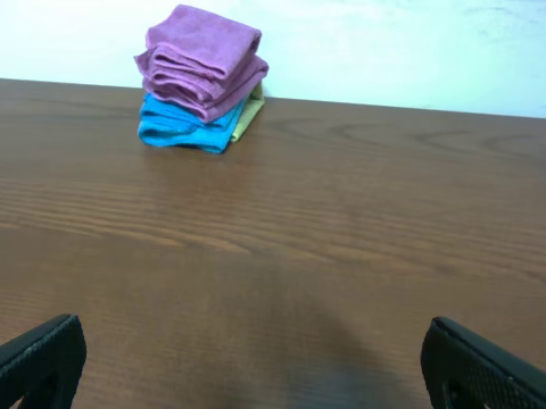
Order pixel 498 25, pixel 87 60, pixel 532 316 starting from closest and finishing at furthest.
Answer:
1. pixel 532 316
2. pixel 498 25
3. pixel 87 60

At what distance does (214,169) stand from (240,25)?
19.2 cm

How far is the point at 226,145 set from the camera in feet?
1.548

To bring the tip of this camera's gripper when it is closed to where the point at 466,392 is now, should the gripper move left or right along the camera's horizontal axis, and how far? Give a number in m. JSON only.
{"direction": "right", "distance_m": 0.048}

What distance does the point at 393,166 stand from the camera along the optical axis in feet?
1.503

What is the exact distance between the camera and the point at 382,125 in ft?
1.785

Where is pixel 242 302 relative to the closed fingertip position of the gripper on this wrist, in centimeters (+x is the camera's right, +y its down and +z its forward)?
(-1.7, 4.3, 19.2)

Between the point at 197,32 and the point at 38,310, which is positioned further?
the point at 197,32

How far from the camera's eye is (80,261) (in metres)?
0.307

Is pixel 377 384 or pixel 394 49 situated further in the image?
pixel 394 49

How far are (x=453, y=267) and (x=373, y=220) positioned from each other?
8.2cm

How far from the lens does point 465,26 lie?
55.2cm

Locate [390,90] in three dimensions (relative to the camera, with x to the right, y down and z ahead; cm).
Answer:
(19.0, -18.6, 61.1)

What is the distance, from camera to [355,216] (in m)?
0.379

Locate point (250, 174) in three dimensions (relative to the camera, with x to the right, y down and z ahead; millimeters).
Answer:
(-26, -35, 427)

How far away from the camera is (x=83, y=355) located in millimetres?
95

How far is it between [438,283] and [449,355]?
25.4 centimetres

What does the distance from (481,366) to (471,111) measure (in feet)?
2.106

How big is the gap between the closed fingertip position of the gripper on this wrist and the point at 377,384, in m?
0.188

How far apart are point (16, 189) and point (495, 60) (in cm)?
67.2

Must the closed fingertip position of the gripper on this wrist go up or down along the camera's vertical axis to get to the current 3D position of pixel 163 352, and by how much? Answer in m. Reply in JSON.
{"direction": "down", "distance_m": 0.069}

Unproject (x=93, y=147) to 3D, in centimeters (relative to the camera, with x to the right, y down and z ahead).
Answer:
(-22.7, -7.3, 45.4)

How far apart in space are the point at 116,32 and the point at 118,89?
87 mm

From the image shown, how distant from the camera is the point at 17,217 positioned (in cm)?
34.4

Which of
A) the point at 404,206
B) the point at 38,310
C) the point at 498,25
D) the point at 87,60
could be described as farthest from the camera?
the point at 87,60

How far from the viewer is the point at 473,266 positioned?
33.6 cm

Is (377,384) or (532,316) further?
(532,316)
